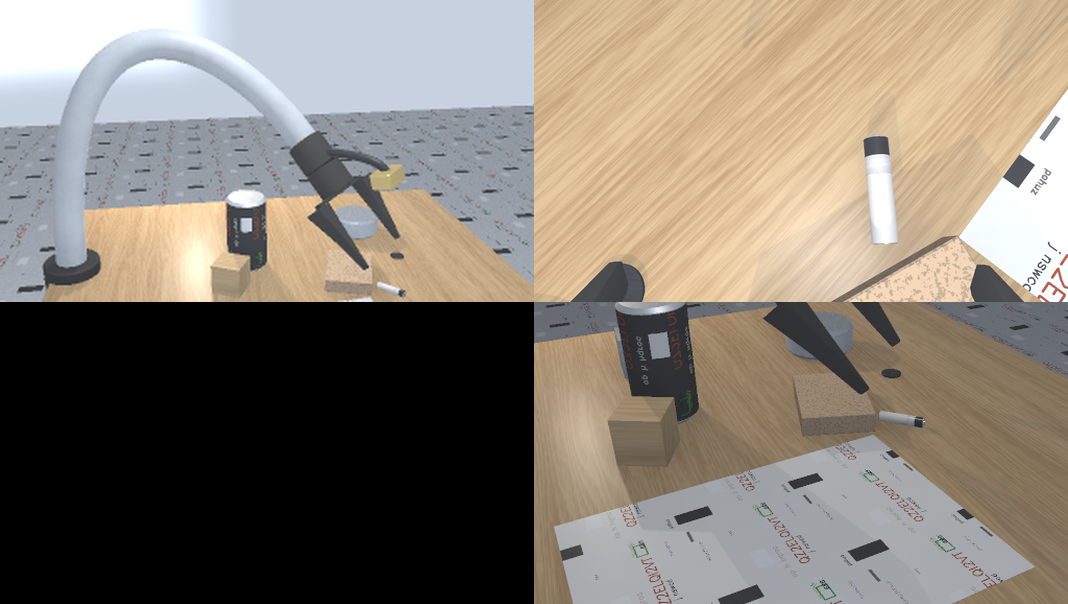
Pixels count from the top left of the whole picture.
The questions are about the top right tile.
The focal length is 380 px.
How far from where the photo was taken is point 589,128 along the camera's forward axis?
179mm

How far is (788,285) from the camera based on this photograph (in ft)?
0.506

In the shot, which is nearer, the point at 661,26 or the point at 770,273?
the point at 770,273

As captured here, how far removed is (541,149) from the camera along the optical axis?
0.178 meters

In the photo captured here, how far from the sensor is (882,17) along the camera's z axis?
0.182 m

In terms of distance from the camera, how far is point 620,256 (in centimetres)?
16.3

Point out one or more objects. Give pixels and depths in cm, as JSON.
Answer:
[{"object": "battery", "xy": [880, 190], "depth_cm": 15.1}]

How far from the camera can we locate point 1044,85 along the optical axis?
0.167 m

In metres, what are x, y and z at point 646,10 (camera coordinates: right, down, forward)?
(-0.080, -0.072, 0.193)

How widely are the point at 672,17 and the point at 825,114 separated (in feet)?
0.307

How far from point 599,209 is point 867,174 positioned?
0.393 ft

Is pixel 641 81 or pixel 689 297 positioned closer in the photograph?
pixel 689 297

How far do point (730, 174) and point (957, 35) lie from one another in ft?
0.407

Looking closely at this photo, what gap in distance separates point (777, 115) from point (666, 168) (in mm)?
56

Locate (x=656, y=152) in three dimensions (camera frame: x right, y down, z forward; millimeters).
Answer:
(-67, 1, 173)

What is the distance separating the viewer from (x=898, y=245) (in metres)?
0.155

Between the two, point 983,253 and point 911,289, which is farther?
point 983,253

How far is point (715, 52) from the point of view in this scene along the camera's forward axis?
184 millimetres
